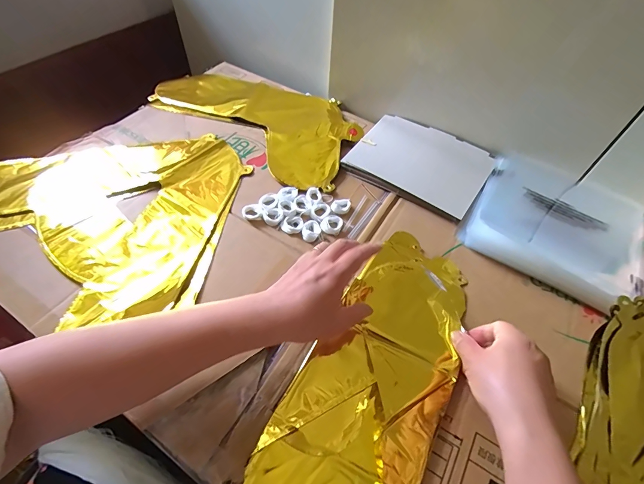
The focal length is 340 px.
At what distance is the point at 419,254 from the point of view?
17.90 inches

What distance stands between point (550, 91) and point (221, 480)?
0.738m

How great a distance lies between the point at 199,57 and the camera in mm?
1021

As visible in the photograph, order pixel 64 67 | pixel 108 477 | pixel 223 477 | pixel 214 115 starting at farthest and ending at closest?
pixel 64 67, pixel 214 115, pixel 108 477, pixel 223 477

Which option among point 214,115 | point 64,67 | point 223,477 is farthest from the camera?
point 64,67

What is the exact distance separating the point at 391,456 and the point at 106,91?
42.82 inches

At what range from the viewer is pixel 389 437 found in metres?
0.321

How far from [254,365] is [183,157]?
1.144 ft

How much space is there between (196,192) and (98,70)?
648mm

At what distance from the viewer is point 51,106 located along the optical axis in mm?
832

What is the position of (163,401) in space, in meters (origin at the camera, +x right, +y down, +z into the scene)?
(-0.156, 0.157, 0.339)

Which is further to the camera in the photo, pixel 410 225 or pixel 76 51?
pixel 76 51

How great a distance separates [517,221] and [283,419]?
1.343ft

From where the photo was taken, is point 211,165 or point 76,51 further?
point 76,51

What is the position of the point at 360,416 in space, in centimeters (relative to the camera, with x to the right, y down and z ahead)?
(3.8, 17.2, 33.9)

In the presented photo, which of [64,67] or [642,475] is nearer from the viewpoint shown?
[642,475]

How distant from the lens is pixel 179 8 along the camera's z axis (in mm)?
887

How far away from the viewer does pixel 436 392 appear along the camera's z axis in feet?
1.144

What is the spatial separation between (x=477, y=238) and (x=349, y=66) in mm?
458

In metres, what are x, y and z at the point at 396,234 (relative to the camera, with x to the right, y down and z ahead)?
(0.103, -0.010, 0.475)

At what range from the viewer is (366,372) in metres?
0.361

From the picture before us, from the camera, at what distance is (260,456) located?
319 millimetres

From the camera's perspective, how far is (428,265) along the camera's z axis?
44.3 cm
